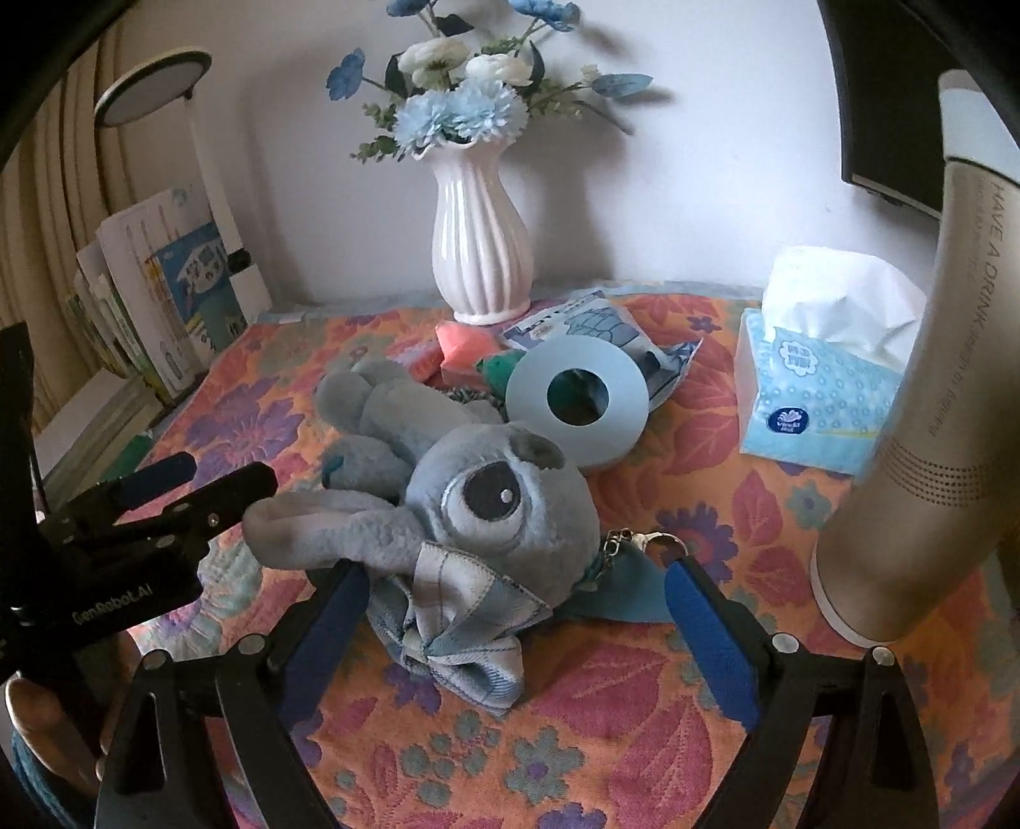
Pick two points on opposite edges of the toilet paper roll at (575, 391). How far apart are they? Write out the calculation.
Physical size ≈ 6.7 cm
Endpoints: (524, 356), (639, 436)
Apparent size = √((639 - 524)² + (436 - 356)²) = 140 px
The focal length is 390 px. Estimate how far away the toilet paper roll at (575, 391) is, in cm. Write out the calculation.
Distance = focal length · physical size / apparent size = 390 · 6.7 / 140 = 18.7 cm
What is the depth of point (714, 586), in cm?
8.7
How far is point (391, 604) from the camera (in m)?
0.11
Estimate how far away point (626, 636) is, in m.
0.13
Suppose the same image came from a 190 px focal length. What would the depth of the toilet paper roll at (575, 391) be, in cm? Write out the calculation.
Distance = focal length · physical size / apparent size = 190 · 6.7 / 140 = 9.1 cm
